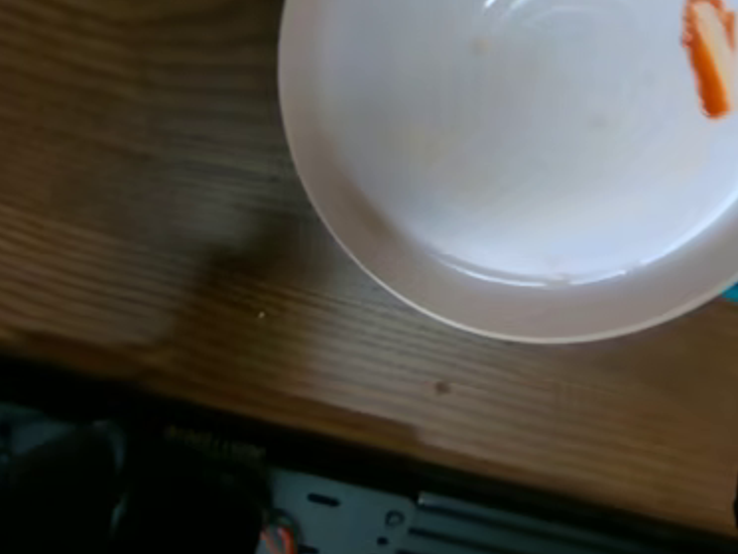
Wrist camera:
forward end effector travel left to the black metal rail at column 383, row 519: 0.150 m.
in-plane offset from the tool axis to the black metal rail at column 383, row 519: 0.021 m to the left; 0.193 m down.
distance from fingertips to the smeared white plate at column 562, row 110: 0.151 m.
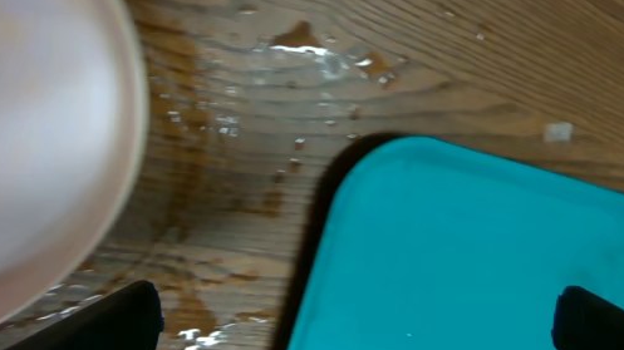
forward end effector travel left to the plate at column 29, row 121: 0.077 m.
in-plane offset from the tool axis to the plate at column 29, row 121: 0.127 m to the left; 0.016 m up.
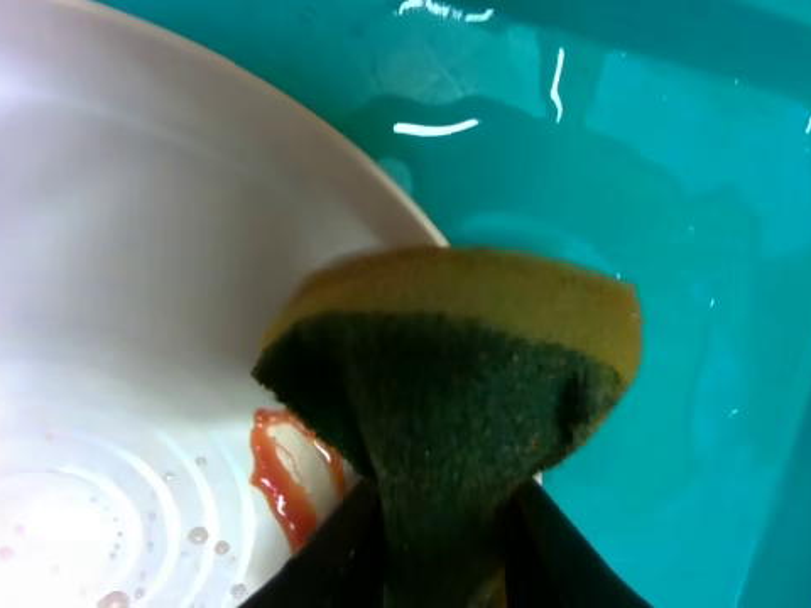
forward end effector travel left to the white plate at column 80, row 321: 0.009 m.
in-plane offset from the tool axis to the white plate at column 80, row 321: 0.061 m to the left; 0.031 m up.
